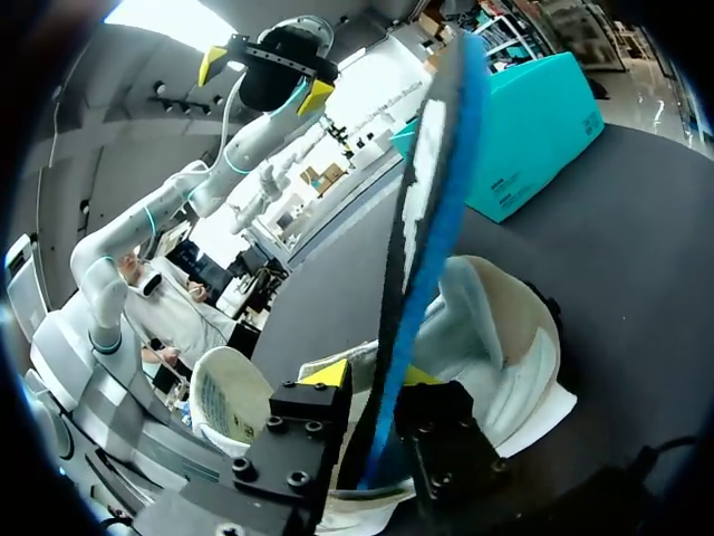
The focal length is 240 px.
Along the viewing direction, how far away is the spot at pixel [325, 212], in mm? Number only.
1498

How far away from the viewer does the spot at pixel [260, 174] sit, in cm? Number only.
123.2

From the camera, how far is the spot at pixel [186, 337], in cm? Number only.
87.6

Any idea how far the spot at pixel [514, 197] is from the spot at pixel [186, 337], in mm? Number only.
1344

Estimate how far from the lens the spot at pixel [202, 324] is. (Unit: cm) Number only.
94.5

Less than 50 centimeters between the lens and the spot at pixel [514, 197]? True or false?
True.

